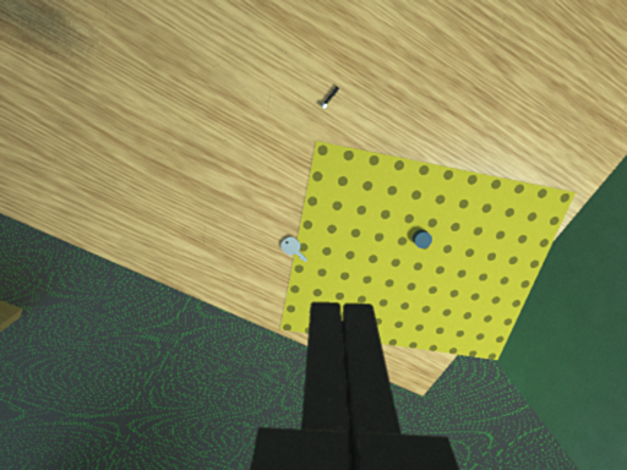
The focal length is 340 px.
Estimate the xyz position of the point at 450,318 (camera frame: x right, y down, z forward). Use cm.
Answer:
(19.3, 11.9, 48.8)

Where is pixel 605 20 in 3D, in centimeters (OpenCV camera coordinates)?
(30.8, -22.7, 36.3)

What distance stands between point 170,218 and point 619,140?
0.545 meters

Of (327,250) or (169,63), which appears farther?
(327,250)

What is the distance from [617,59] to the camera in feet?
1.238

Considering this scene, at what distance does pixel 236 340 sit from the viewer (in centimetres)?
142.5

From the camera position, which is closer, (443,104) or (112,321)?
(443,104)

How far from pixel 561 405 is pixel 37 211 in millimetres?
944

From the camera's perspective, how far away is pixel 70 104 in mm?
374

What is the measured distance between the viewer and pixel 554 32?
1.200ft

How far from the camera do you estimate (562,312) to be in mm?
772

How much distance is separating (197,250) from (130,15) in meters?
0.260

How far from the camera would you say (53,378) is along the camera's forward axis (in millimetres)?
1459

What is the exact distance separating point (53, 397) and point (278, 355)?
39.36 inches

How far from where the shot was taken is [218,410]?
61.19 inches

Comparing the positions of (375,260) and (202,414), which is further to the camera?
(202,414)

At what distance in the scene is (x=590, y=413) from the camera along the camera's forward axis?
63.5cm

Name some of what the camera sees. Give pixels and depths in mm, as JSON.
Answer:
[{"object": "key", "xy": [292, 247], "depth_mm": 437}, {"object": "cap", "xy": [421, 239], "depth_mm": 431}, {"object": "bolt", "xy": [328, 99], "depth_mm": 376}]
